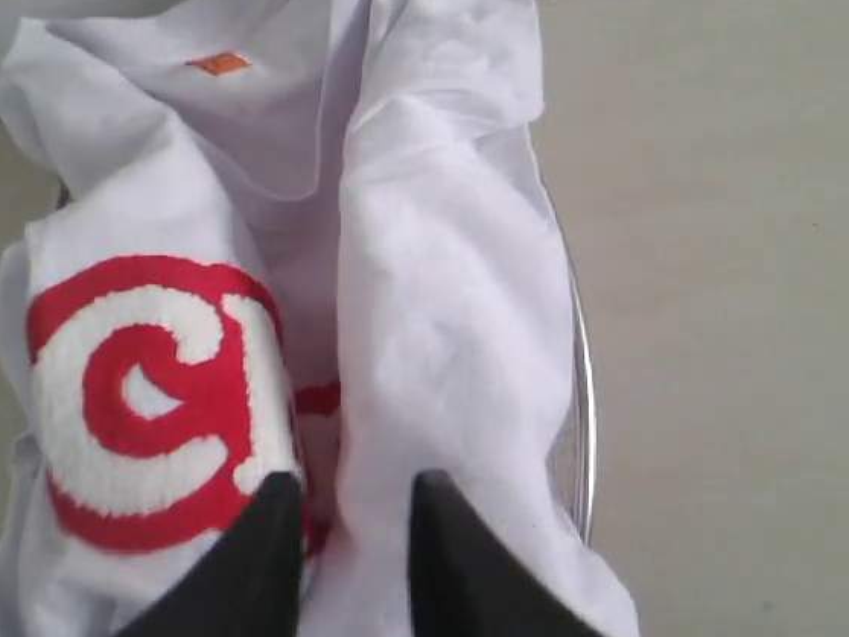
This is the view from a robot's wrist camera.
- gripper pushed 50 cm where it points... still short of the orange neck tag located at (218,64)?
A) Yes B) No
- B
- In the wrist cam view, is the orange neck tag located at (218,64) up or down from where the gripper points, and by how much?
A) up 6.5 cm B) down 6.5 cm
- A
